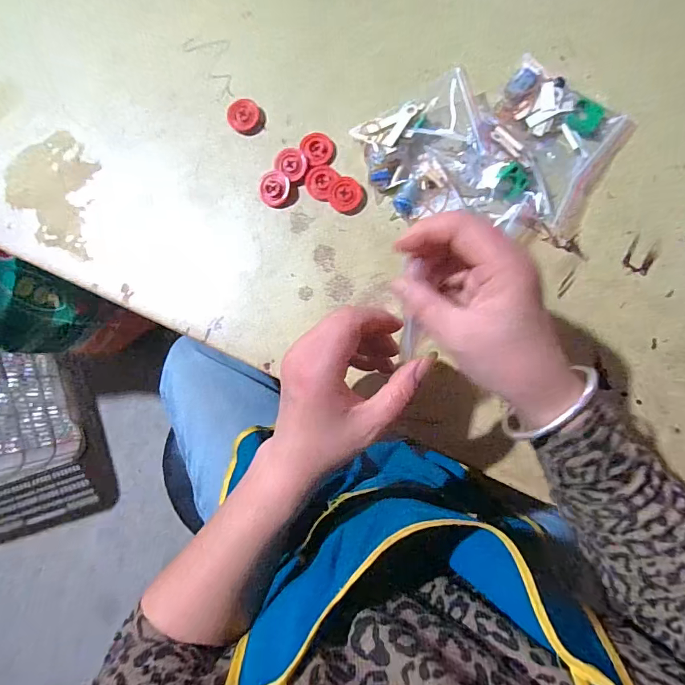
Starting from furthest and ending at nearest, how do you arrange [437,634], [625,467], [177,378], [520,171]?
1. [177,378]
2. [520,171]
3. [625,467]
4. [437,634]

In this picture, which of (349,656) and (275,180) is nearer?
(349,656)

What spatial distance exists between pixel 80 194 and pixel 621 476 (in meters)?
0.550

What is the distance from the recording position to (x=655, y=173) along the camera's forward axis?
38.2cm

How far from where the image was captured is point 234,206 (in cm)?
43.5

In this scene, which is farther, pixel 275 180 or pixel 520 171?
pixel 275 180

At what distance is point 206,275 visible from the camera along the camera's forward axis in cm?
43.6

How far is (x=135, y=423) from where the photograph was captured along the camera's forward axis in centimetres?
124.5

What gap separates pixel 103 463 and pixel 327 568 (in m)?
1.148

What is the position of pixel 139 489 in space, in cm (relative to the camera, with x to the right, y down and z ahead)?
(-58.8, 42.6, 123.9)

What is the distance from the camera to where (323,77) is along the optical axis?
43.4 centimetres

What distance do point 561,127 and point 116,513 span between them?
137.3 cm

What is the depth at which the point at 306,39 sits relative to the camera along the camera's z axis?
17.17 inches

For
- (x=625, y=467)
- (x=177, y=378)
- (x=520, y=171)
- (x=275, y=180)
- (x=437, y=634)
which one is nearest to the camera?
(x=437, y=634)

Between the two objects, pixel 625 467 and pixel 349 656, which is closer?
pixel 349 656

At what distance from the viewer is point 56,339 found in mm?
852

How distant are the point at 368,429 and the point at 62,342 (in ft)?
2.732

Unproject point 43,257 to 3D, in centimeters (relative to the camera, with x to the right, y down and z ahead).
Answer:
(-32.6, -9.2, 46.4)

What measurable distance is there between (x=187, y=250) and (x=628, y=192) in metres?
0.422

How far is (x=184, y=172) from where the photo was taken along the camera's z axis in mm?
443

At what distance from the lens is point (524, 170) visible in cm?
37.9

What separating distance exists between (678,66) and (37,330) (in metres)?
1.002

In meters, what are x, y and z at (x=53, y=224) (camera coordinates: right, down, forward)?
(-0.312, -0.127, 0.460)
